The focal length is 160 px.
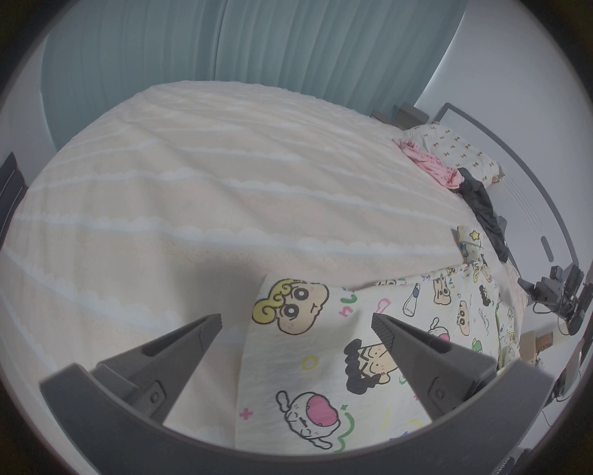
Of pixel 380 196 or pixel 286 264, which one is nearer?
pixel 286 264

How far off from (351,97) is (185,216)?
4.821ft

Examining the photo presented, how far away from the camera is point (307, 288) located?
10.5 cm

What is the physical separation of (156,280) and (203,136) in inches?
9.42

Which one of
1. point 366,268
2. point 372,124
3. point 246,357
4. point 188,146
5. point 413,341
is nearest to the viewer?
point 413,341

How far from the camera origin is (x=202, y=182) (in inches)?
6.09

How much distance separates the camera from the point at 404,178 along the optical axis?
34.2 centimetres

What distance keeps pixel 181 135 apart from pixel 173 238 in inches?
8.39

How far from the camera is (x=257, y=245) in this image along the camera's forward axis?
0.134 meters

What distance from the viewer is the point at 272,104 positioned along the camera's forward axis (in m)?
0.407

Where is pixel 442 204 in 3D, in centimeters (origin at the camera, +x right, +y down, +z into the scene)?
(41.9, -9.5, 35.2)

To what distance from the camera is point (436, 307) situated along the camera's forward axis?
0.142 metres

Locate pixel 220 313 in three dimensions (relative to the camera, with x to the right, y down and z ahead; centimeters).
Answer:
(-5.2, 5.2, 9.7)

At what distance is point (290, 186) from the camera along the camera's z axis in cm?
19.3

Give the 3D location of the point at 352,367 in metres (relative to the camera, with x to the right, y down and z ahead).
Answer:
(0.042, 0.097, 0.096)

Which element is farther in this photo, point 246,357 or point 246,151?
point 246,151

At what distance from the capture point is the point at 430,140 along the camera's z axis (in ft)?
2.436

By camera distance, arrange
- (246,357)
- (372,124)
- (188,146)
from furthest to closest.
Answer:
(372,124) → (188,146) → (246,357)

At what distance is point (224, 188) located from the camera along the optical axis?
160 mm

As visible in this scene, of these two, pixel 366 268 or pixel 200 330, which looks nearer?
pixel 200 330

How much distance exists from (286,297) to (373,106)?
171.9 cm

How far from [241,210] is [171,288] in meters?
0.091

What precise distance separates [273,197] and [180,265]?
0.114 m
